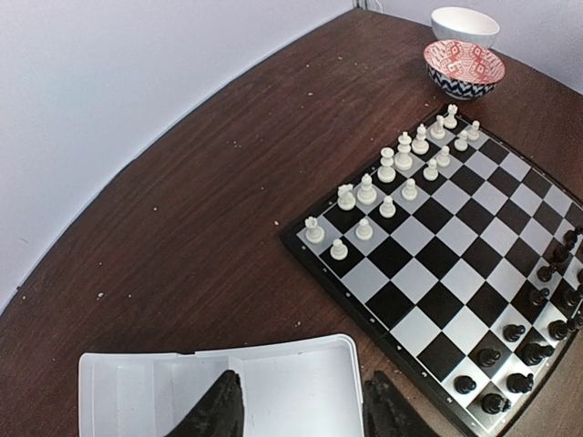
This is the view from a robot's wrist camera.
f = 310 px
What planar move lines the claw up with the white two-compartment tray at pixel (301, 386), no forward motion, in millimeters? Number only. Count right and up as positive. (-1, -140)
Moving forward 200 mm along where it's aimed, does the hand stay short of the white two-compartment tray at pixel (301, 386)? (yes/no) no
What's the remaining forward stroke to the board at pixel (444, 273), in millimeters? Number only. 151
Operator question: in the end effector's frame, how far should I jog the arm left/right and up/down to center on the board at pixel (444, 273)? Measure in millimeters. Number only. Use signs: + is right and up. (127, -55)
